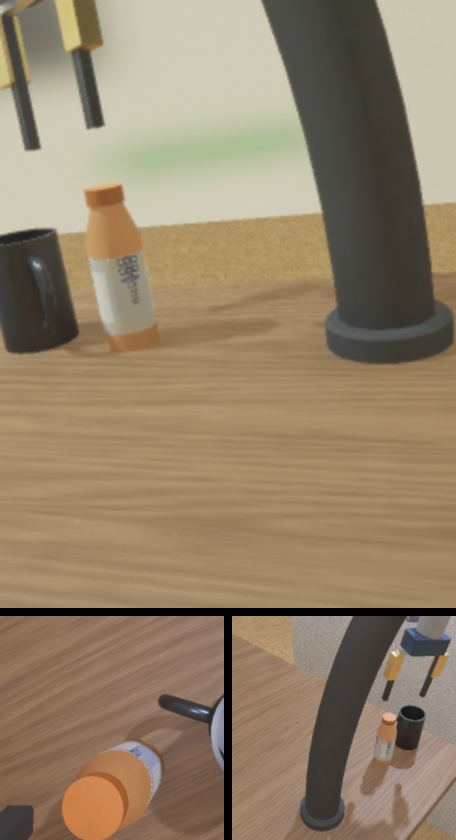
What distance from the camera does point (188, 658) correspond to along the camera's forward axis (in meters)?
0.308

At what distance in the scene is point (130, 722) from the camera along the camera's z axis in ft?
1.054

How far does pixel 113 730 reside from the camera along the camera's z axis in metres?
0.325

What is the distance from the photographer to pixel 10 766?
13.63 inches

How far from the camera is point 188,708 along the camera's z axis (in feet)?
0.752

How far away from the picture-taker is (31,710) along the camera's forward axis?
1.115ft
